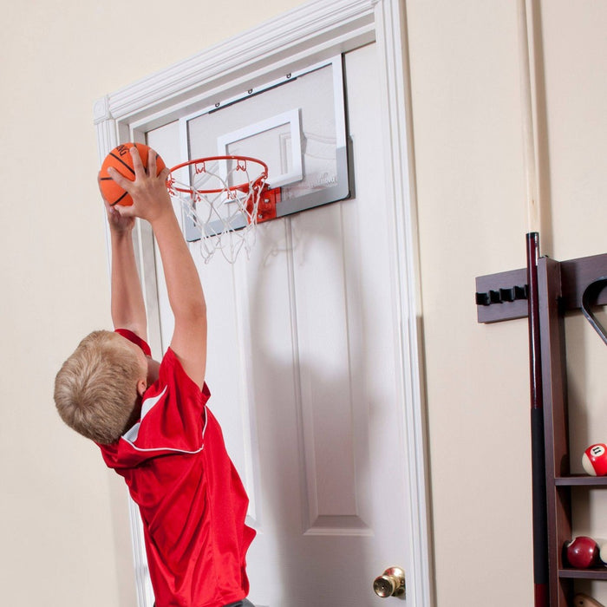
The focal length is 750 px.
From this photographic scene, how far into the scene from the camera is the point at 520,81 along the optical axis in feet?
4.64

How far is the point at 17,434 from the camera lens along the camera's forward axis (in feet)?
8.47

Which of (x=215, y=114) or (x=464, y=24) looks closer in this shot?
(x=464, y=24)

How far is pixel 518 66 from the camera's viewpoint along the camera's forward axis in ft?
4.75

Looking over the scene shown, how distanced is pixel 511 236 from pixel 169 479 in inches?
32.1

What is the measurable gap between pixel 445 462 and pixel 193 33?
1.34 metres

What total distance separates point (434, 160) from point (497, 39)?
27 cm

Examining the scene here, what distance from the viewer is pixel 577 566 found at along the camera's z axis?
1279 mm

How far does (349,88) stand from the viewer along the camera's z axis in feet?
6.01

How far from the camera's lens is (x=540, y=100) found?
1428 mm

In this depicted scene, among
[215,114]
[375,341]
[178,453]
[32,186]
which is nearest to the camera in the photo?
[178,453]

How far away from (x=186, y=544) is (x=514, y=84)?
43.6 inches

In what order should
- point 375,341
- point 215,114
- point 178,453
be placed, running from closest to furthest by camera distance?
1. point 178,453
2. point 375,341
3. point 215,114

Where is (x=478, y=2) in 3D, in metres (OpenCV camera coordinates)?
(0.36, -0.62, 1.53)

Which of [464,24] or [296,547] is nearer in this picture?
[464,24]

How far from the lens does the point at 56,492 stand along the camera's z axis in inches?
96.4

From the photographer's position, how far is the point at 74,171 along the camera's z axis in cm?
239

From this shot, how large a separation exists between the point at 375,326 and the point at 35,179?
139cm

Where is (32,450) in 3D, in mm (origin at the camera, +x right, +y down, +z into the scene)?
(-916, 497, 2529)

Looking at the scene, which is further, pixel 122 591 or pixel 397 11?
pixel 122 591

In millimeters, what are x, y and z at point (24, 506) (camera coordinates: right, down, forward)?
(-954, 696, 2559)

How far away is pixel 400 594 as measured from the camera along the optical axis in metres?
1.69

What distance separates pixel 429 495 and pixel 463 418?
0.61ft
